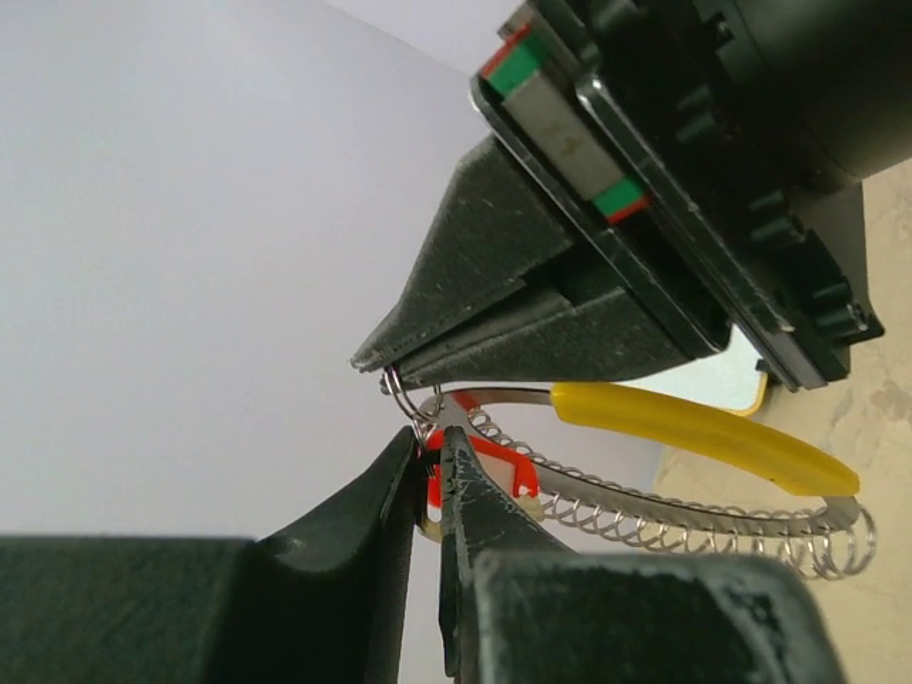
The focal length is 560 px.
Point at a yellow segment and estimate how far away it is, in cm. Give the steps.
Position in the image: (805, 470)
Edges: (700, 454), (714, 409)
Size in pixels = sqrt((714 - 700)**2 + (454 - 409)**2) = 47 px
Real size ~ 1.1 cm
Depth = focal length * real size / size in pixels = 560 * 1.1 / 47 = 13.1 cm
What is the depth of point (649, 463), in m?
0.730
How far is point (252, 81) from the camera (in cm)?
67.5
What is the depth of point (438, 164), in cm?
72.4
